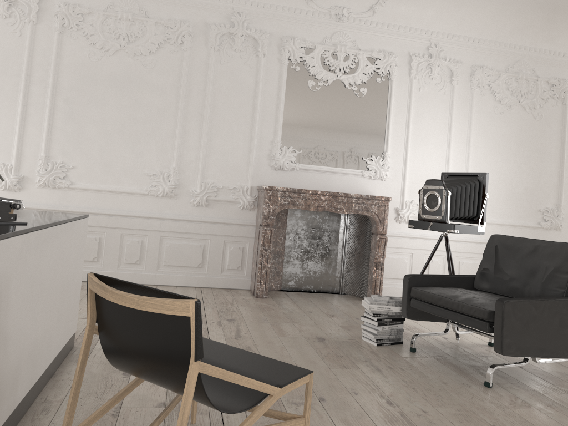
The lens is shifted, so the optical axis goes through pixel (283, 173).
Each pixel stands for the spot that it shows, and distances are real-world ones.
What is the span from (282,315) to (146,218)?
200cm

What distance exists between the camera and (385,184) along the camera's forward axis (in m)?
6.23

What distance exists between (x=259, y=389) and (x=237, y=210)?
4.14m

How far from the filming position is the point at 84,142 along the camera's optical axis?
5530mm

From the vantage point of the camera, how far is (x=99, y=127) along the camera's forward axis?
18.3ft

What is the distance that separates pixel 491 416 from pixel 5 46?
571cm

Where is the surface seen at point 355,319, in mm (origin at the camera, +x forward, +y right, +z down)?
(4795, 703, 1422)

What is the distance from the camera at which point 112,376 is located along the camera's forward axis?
2827 millimetres

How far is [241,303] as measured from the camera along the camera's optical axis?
505cm

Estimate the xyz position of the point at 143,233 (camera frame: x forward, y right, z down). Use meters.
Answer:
(5.61, -1.60, 0.69)

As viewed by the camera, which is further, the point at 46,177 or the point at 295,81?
the point at 295,81

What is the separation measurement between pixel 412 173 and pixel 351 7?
225 cm

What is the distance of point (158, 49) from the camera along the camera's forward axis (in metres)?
5.73

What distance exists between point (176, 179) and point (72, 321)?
8.81ft

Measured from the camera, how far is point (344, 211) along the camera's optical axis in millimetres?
5621

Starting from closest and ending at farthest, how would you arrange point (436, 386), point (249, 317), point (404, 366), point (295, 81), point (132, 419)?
point (132, 419)
point (436, 386)
point (404, 366)
point (249, 317)
point (295, 81)

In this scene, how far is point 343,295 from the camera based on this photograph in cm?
601

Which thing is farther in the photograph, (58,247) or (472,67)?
(472,67)

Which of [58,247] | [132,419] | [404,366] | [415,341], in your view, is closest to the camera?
[132,419]

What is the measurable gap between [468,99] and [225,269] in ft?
12.6

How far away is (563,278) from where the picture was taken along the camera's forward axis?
11.6 feet

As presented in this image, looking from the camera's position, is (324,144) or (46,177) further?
(324,144)

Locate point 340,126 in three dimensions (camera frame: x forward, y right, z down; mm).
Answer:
(6139, 705, -589)
